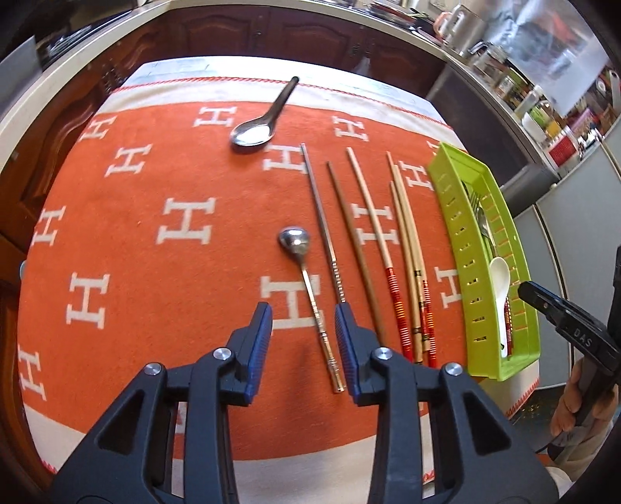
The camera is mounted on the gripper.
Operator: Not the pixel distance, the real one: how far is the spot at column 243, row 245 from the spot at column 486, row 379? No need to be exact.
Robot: 0.29 m.
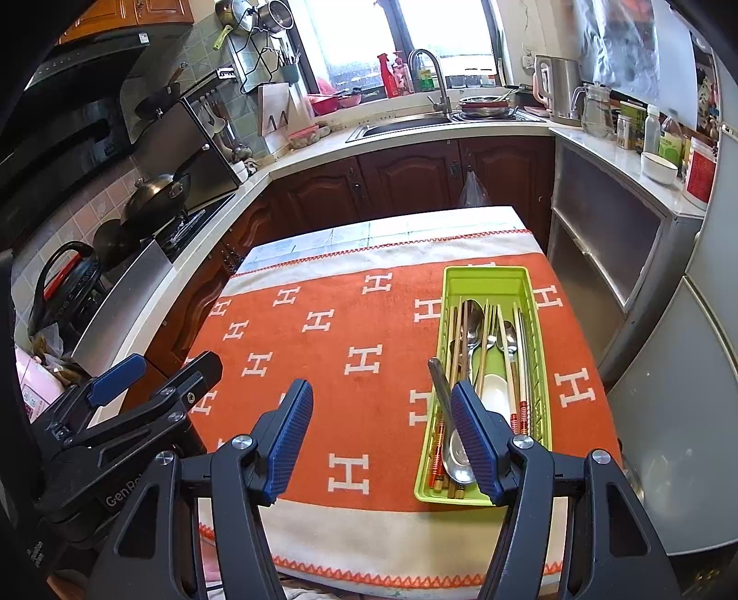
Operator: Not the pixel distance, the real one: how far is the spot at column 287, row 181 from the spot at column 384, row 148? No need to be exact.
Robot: 0.39 m.
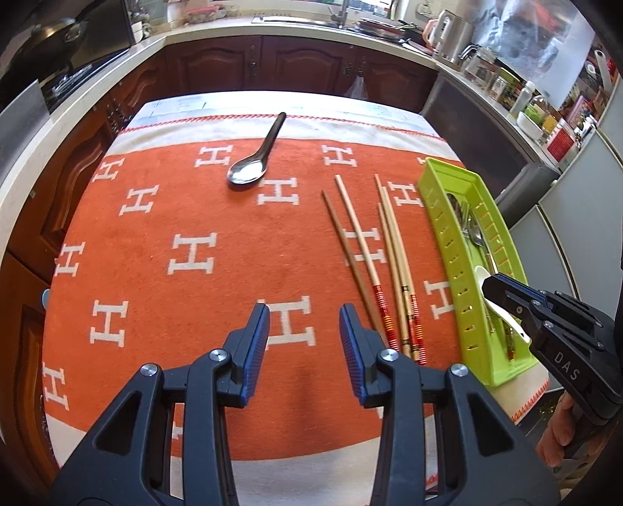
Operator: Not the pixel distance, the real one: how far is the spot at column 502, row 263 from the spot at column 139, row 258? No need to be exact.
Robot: 0.44 m.
